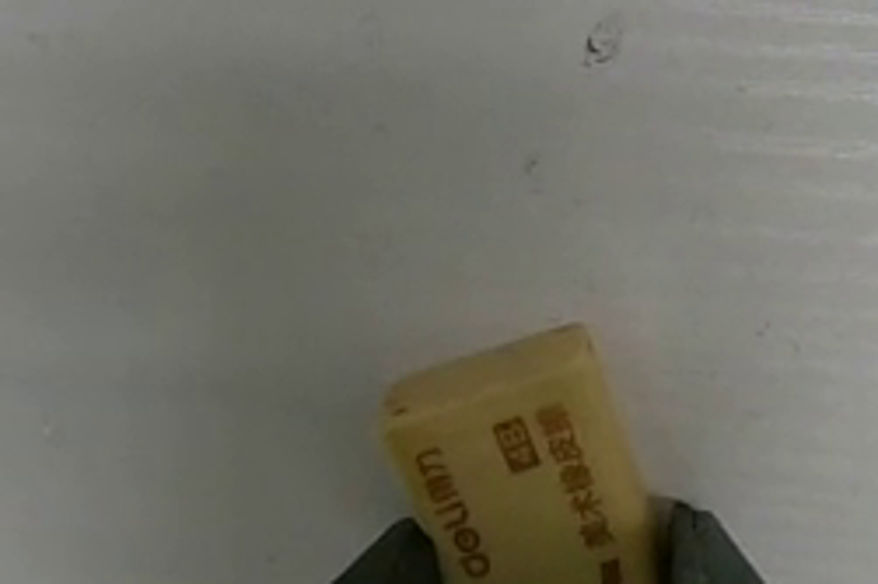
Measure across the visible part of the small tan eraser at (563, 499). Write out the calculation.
Real size ≈ 2.1 cm
Edges: (435, 543), (637, 475)
Size in the image = √((637 - 435)² + (543 - 475)²) = 213 px
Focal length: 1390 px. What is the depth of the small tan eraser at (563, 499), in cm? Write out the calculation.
Depth = focal length × real size / size in the image = 1390 × 2.1 / 213 = 13.7 cm
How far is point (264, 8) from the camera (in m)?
0.132
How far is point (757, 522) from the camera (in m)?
0.152
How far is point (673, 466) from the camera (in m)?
0.149
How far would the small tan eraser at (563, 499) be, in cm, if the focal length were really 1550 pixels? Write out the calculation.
Depth = focal length × real size / size in the image = 1550 × 2.1 / 213 = 15.3 cm
